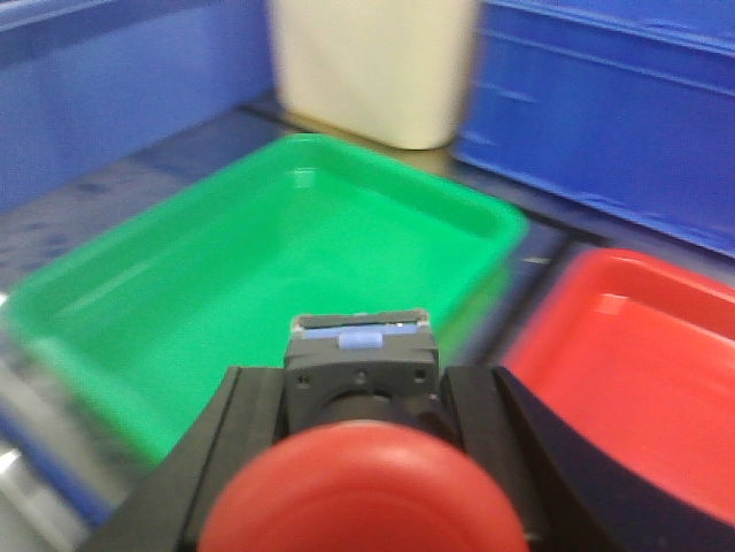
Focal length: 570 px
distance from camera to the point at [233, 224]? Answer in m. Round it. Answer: Depth: 0.51m.
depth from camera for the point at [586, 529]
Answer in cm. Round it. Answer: That's 7cm.
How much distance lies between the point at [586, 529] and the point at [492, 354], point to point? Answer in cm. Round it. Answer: 34cm
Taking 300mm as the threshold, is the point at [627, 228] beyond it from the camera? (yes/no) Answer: Yes.
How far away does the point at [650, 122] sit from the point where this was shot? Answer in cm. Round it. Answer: Approximately 47cm.
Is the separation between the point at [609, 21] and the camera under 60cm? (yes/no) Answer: Yes.
